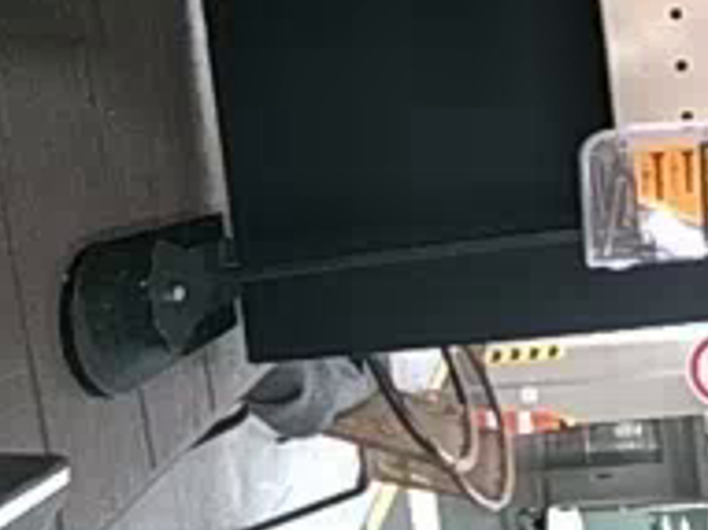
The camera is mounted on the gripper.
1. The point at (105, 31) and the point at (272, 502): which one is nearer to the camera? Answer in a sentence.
The point at (105, 31) is in front.
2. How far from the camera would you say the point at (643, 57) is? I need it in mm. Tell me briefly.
434 millimeters from the camera.
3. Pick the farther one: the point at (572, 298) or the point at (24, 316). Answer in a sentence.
The point at (572, 298), it's more distant.
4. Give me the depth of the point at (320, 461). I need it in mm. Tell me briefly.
About 3230 millimeters.
